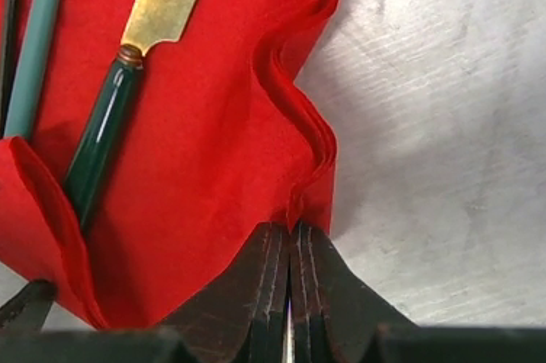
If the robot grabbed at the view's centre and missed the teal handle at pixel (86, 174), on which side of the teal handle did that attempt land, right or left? Right
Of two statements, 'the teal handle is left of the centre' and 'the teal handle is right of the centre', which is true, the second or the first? The first
